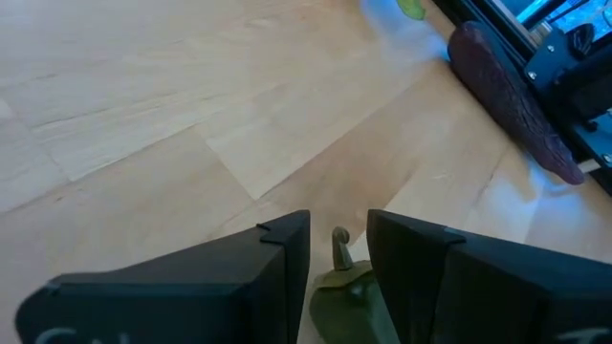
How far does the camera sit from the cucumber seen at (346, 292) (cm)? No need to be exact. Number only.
12
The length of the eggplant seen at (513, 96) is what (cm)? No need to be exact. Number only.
15
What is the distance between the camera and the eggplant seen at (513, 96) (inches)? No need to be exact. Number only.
10
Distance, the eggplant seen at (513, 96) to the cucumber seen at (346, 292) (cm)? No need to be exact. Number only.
24
